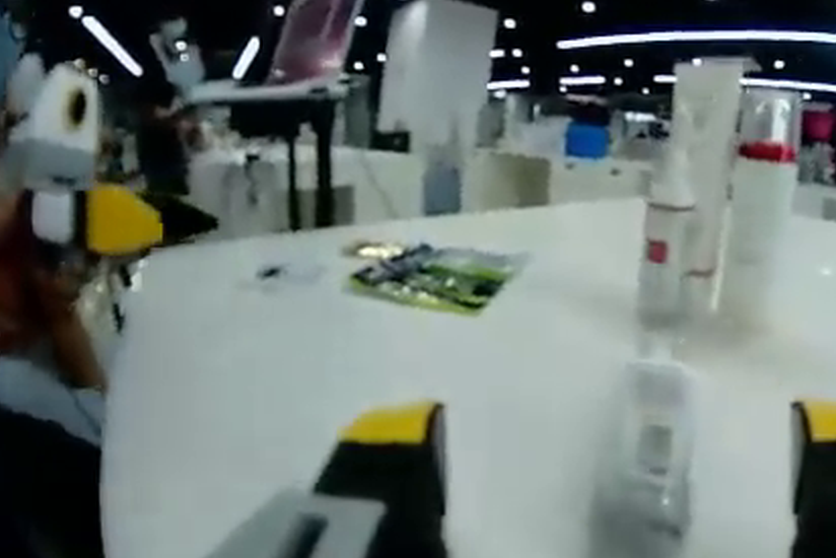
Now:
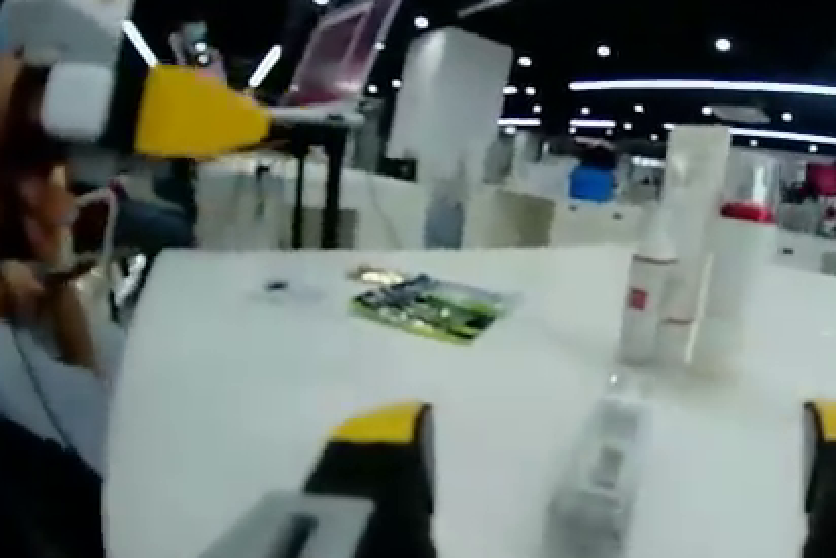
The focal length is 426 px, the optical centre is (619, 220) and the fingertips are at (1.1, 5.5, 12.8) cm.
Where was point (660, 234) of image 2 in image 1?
[677, 179]
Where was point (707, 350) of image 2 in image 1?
[737, 299]
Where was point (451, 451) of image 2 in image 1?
[467, 436]
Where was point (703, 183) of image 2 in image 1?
[716, 125]
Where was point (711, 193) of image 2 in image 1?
[725, 135]
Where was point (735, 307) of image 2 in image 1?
[763, 252]
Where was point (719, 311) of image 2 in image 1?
[747, 258]
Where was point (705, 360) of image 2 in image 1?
[735, 309]
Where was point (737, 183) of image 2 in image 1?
[755, 122]
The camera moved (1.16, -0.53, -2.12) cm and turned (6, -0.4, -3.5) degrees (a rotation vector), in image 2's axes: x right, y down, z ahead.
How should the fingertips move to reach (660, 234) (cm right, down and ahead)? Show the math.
Same point in image 1: (677, 179)
Lens distortion: small
Without the rotation = (677, 179) rotated by (-6, 0.4, 3.5) degrees = (681, 227)
Shift in x = 681 - 660 = 21 px
Pixels from centre = 681 - 619 = 62 px
Depth = (focal length * move right - pixels from centre * move ahead) / shift = (426 * 1.16 - 62 * (-2.12)) / 21 = (494.16 - (-131.44)) / 21 = 625.6 / 21 = 29.8 cm
Right of the camera = (x - centre x) * depth / focal length = (660 - 619) * 29.8 / 426 = 2.9 cm
Down from the camera = (y - centre y) * depth / focal length = (234 - 220) * 29.8 / 426 = 1.0 cm
From the fingertips = (right, down, depth) - fingertips = (2.9, 1.0, 29.8) - (1.1, 5.5, 12.8) = (1.8, -4.5, 17.0) cm
Between the fingers? no
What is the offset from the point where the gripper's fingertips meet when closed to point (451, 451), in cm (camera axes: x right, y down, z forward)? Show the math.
Same point in image 1: (467, 436)
Lens distortion: too large to triangulate
Depth ≈ 16.8 cm
Right of the camera ≈ -7.9 cm
Down from the camera ≈ 10.9 cm
From the fingertips = (right, down, depth) - fingertips = (-7.9, 10.9, 16.8) - (1.1, 5.5, 12.8) = (-9.0, 5.4, 4.0) cm
Between the fingers? no
